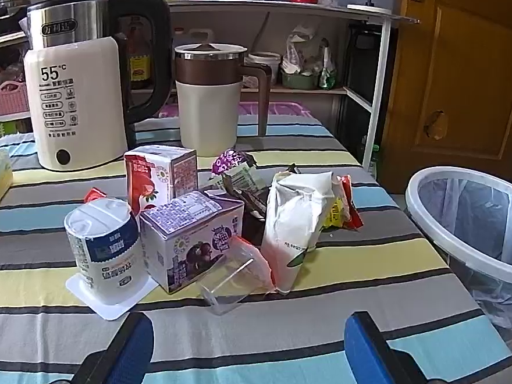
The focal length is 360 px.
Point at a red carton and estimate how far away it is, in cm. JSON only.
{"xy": [160, 171], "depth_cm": 27.1}
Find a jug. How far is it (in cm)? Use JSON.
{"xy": [208, 72], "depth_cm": 38.9}
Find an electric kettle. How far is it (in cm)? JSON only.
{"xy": [75, 64], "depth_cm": 34.9}
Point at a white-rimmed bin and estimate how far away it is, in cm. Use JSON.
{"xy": [505, 245], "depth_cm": 43.0}
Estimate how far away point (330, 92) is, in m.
1.322
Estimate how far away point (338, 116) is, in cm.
149.3
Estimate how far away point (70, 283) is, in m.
0.252
